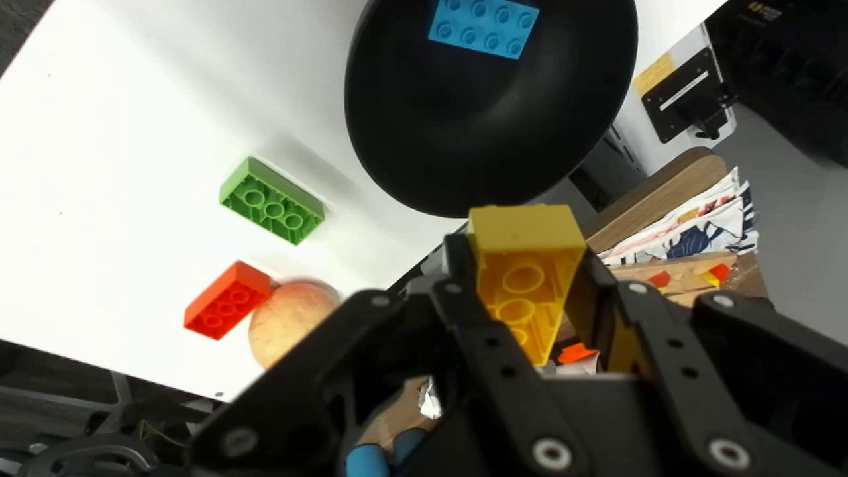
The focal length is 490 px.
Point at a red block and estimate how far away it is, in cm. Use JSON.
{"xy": [229, 300], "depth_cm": 37.5}
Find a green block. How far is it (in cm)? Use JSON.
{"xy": [273, 202], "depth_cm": 32.5}
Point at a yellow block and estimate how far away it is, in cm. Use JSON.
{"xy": [530, 232], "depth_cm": 15.1}
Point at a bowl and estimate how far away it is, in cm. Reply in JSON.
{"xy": [464, 146], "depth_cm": 34.5}
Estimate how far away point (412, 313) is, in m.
0.12
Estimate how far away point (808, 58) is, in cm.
96.0
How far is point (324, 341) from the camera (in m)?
0.10
